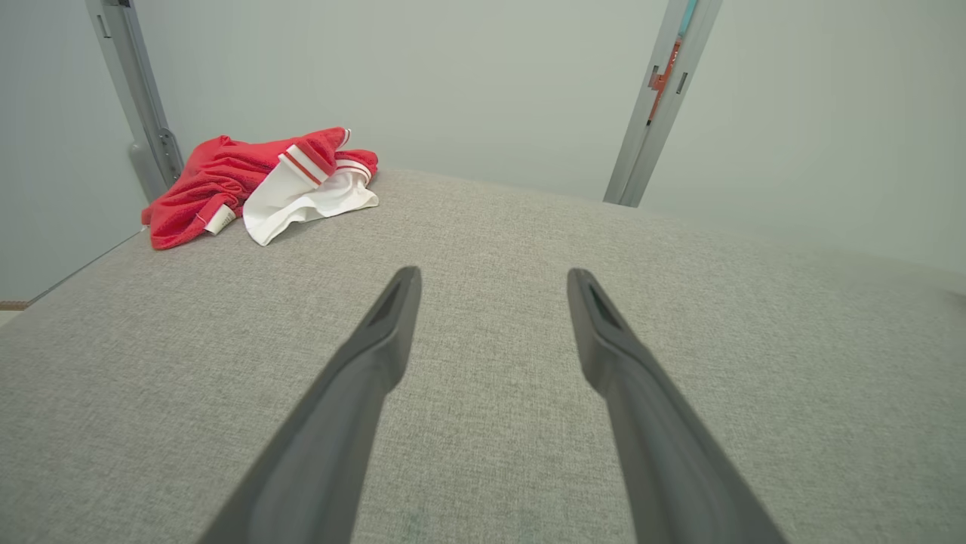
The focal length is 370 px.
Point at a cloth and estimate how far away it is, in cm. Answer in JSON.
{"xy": [313, 190], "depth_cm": 33.4}
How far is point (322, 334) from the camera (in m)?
0.228
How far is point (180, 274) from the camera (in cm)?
26.1
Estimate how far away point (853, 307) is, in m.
0.320
